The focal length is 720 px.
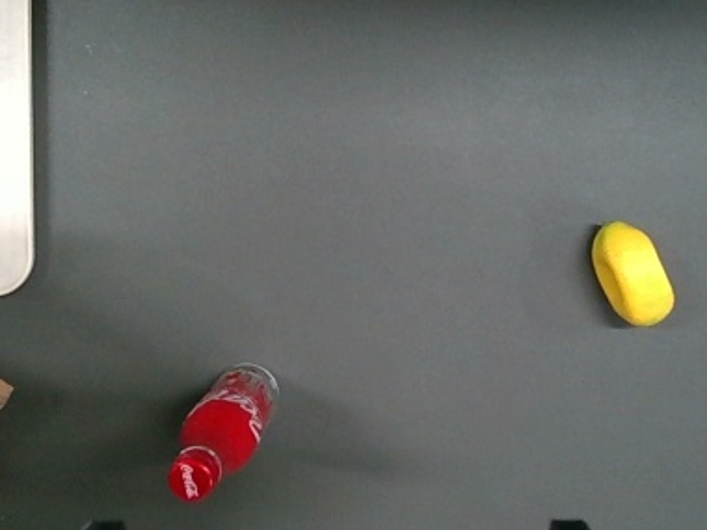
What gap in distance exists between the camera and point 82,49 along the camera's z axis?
57.9cm

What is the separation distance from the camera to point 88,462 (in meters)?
0.61

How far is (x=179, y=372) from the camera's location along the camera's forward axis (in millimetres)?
603

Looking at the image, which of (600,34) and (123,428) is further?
(123,428)

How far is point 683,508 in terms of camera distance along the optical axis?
603 millimetres

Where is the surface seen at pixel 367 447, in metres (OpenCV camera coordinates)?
(0.012, 0.155, 0.605)

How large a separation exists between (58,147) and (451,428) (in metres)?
0.40

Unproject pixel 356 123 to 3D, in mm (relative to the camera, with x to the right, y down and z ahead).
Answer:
(2, -113, 579)

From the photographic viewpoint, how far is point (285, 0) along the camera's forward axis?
0.57 metres

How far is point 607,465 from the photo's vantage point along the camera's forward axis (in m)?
0.60

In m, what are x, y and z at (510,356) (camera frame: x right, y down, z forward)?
(0.131, 0.076, 0.594)

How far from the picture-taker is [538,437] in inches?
23.63

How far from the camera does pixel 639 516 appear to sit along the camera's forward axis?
0.60 meters

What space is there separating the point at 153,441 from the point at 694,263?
478 millimetres

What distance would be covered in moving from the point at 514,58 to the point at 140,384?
16.01 inches

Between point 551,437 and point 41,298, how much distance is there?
1.454 feet

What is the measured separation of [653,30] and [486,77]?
0.453 feet

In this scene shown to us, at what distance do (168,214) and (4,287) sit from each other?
0.492 ft

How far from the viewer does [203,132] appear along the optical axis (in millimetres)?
583

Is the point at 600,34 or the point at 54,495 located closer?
the point at 600,34

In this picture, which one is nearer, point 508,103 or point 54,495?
point 508,103
